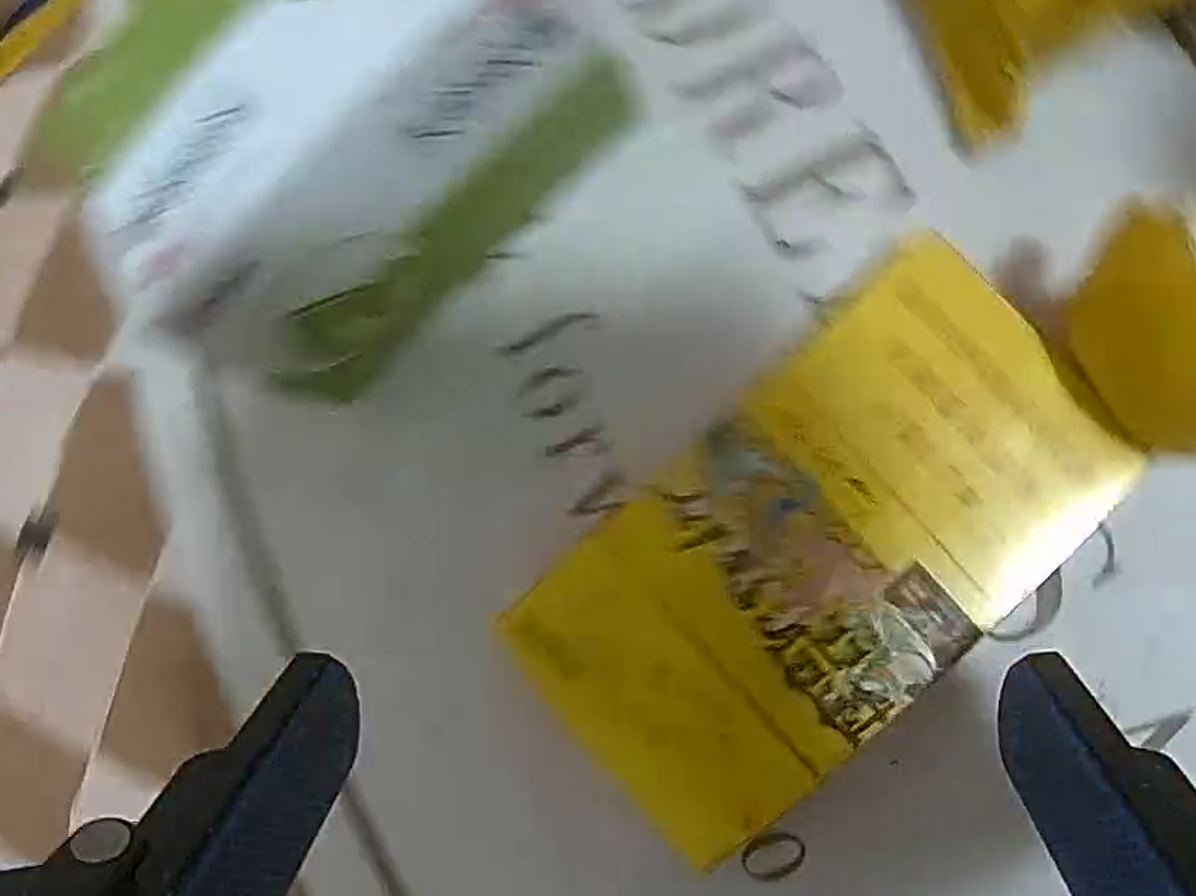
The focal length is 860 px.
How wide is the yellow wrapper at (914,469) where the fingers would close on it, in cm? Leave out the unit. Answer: 4.7
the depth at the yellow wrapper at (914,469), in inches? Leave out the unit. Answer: 4.6
